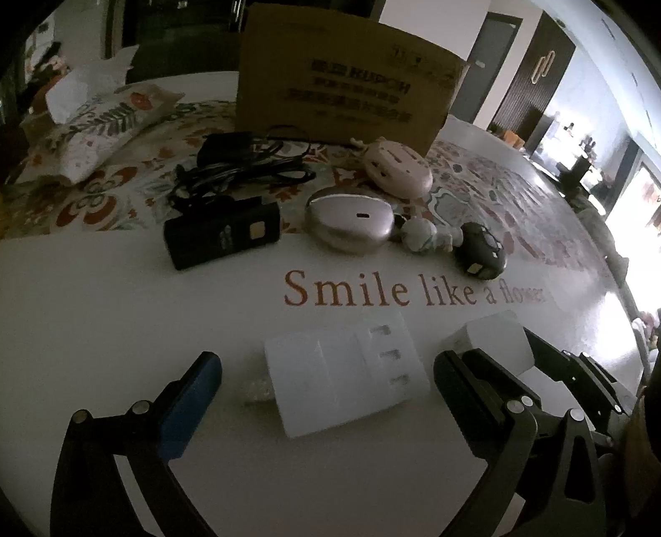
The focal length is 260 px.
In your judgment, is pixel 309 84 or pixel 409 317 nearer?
pixel 409 317

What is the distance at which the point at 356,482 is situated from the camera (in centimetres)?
9.1

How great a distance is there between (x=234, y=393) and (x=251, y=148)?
0.571 feet

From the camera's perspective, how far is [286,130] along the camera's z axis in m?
0.24

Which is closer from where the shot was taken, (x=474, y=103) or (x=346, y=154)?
(x=346, y=154)

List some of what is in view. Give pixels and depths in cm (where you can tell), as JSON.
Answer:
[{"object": "white charger", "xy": [342, 373], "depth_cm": 10.4}, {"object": "floral tissue pouch", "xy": [96, 126]}]

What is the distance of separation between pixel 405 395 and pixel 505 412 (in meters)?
0.05

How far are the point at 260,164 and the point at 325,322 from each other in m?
0.13

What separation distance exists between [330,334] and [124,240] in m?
0.15

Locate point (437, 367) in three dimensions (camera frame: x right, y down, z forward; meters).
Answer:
(0.050, 0.046, 0.107)

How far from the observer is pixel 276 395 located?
0.313ft

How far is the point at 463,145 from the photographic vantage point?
434mm

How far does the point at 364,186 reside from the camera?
22.8 cm

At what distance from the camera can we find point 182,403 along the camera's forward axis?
0.07 metres

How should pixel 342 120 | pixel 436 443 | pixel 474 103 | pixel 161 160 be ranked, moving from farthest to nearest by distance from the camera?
pixel 474 103 → pixel 342 120 → pixel 161 160 → pixel 436 443

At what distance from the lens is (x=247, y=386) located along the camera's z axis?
10.8 centimetres

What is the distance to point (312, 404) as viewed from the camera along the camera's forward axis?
3.72 inches

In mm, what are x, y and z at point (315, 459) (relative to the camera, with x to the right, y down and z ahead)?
(-7, 88, 95)
